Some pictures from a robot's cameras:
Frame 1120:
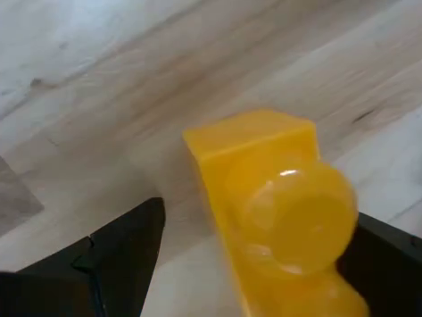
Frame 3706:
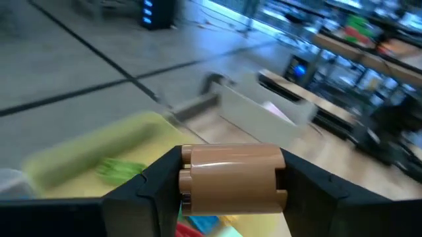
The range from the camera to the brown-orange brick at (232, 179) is 90 mm.
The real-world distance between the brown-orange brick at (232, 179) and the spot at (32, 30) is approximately 3276 mm.
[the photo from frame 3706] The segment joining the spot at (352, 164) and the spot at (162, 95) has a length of 1772 mm.
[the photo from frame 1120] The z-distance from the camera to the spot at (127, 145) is 97 mm.
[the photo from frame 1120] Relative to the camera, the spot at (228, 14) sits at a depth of 92 mm.
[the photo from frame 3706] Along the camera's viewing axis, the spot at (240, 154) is 97 mm out.
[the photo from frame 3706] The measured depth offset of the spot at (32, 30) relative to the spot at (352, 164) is 1925 mm.
